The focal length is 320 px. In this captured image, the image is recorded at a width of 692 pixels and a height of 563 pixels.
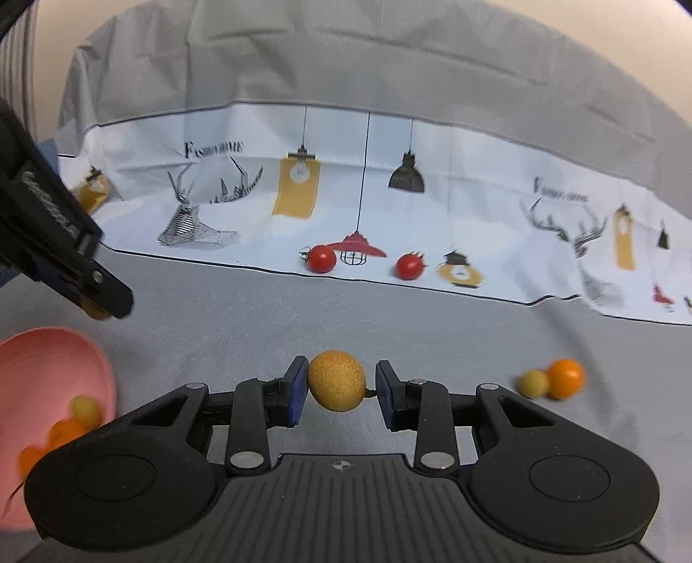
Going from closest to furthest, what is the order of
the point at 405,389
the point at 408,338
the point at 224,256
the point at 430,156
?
the point at 405,389, the point at 408,338, the point at 224,256, the point at 430,156

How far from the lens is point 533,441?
0.057m

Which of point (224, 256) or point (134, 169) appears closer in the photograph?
point (224, 256)

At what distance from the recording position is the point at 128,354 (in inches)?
9.66

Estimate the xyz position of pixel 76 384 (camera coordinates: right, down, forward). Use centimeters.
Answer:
(-22.2, 7.8, 19.3)

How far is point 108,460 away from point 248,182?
47.9 centimetres

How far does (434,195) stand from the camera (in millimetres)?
478

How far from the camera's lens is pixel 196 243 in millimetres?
399

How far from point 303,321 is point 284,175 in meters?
0.273

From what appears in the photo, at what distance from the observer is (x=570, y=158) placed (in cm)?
45.7

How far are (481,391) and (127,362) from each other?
280 mm

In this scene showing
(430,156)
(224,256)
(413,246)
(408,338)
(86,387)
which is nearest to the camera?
(86,387)

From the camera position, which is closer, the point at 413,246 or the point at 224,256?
the point at 224,256

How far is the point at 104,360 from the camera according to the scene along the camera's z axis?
0.202 m

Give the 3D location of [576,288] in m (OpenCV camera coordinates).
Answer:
(0.313, -0.002, 0.355)

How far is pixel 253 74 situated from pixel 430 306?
16.97 inches

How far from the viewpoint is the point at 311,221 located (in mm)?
455

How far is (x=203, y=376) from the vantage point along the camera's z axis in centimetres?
24.0

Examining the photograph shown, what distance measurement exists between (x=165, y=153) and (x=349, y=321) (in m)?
0.436

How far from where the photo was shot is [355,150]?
47.0 centimetres

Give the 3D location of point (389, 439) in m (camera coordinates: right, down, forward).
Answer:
(0.032, 0.105, 0.212)

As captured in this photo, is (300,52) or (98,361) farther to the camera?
(300,52)

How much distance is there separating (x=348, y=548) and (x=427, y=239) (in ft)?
1.437
